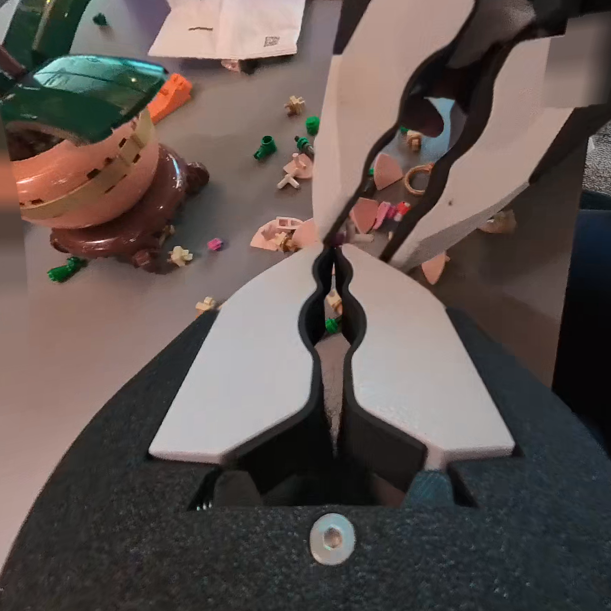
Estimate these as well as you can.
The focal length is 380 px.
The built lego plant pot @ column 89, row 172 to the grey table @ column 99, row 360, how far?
0.093 m

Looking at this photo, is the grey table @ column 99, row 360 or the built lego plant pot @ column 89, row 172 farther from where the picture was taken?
the grey table

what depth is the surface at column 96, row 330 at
0.212 m

